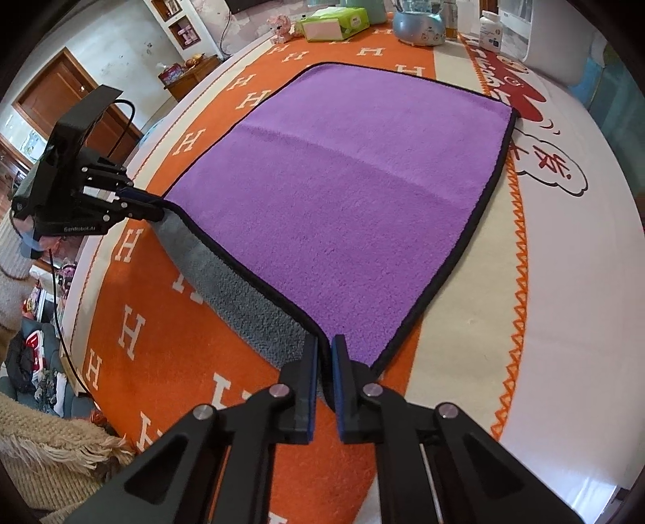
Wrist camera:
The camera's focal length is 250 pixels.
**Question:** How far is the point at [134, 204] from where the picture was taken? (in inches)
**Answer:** 7.3

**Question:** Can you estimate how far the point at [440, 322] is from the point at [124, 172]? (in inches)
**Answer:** 13.1

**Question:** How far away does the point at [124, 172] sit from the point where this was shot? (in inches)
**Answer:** 7.5

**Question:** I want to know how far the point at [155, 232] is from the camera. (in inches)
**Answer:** 8.8

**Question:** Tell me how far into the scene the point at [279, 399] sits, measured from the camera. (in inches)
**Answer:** 2.8

